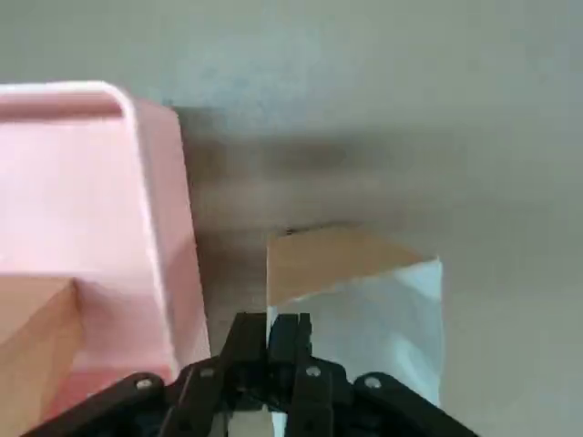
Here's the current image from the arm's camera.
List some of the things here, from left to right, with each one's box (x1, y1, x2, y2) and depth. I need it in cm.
- pink plastic bin: [0, 82, 210, 408], 26.4 cm
- brown cardboard box: [0, 276, 82, 437], 24.0 cm

